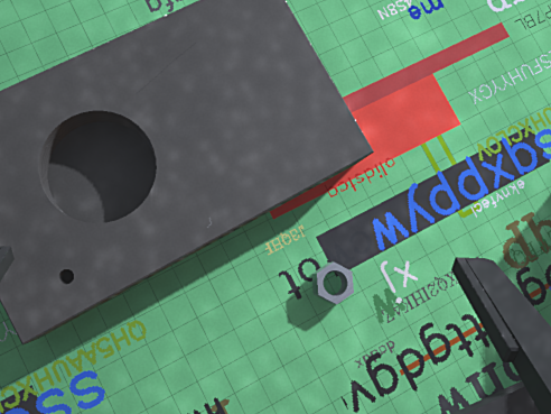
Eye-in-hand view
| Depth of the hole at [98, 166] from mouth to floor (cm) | 1.1 |
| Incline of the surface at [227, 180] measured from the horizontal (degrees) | 0 |
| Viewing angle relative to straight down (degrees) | 14 |
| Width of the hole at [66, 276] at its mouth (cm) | 0.5 |
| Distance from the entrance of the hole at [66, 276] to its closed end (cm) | 0.5 |
